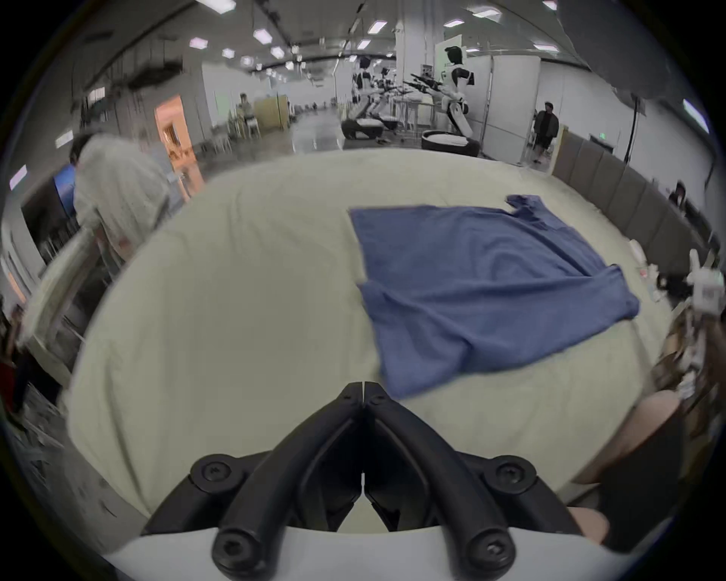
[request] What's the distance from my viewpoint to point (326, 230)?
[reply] roughly 362 millimeters
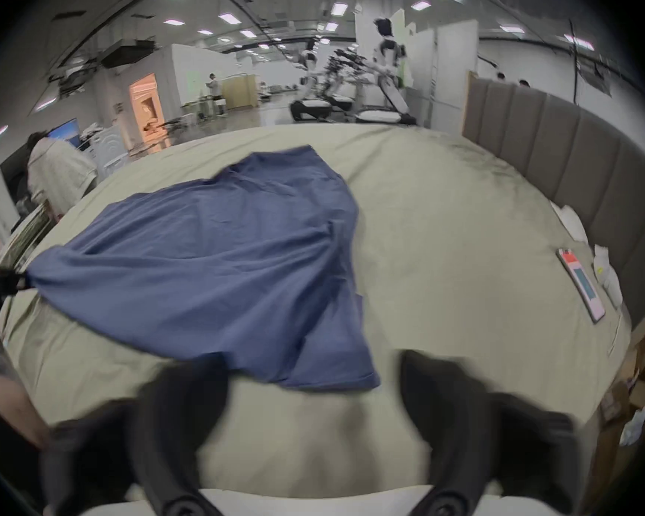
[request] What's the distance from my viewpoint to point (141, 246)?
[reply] roughly 253 millimeters
